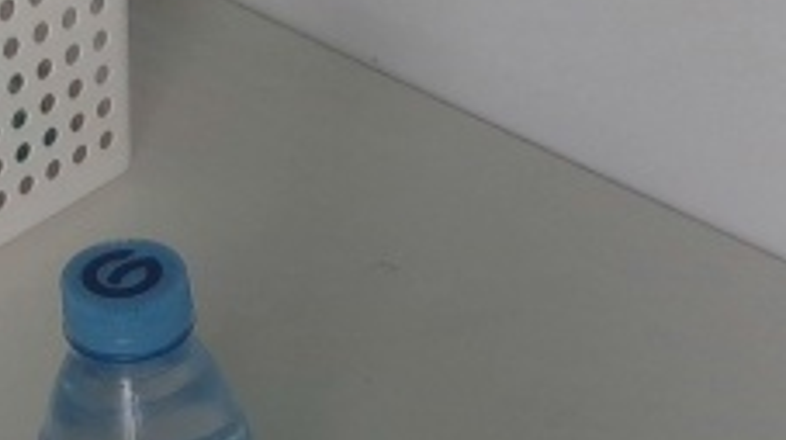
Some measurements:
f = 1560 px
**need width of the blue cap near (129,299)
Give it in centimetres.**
approx. 3.0 centimetres

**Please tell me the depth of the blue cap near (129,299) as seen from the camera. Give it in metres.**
approx. 0.378 metres

